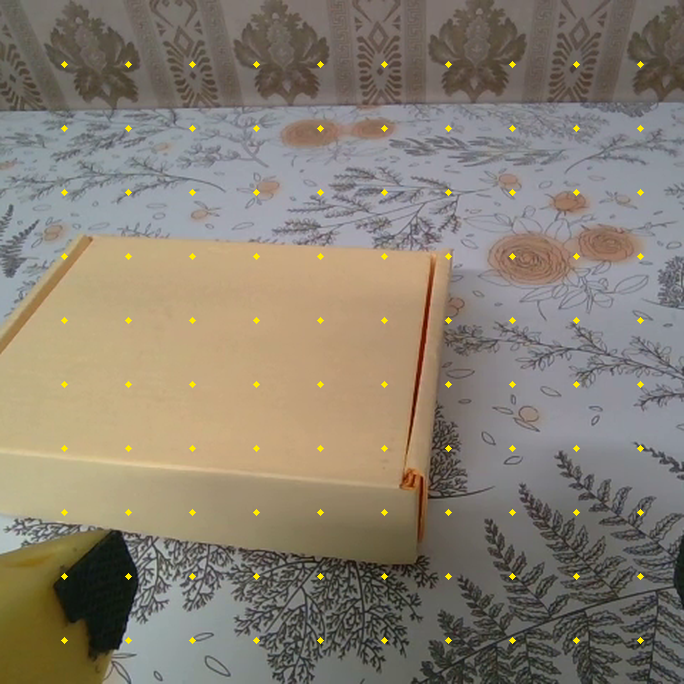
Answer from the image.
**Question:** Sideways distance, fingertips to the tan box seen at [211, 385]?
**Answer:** 2.3 inches to the left or so.

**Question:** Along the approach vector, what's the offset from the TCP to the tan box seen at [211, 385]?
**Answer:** Approximately 3.2 inches.

